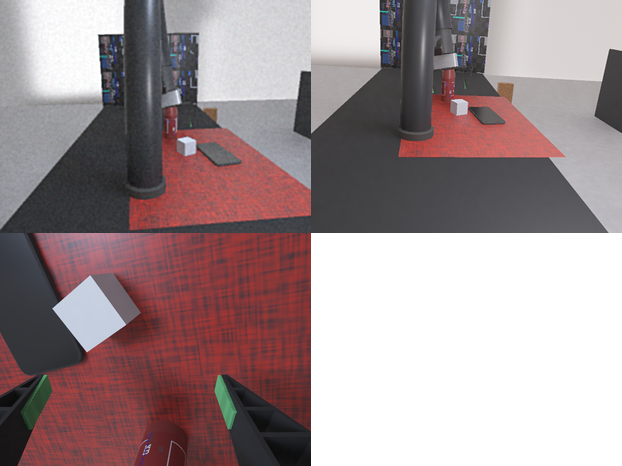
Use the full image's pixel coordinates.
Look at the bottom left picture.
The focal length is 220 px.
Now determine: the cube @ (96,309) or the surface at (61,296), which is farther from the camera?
The surface at (61,296).
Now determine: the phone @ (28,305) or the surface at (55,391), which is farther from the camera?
The surface at (55,391).
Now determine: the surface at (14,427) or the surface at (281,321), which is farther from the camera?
The surface at (281,321).
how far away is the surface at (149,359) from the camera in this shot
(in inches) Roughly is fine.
About 8 inches.
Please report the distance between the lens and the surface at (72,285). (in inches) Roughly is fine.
About 8 inches.
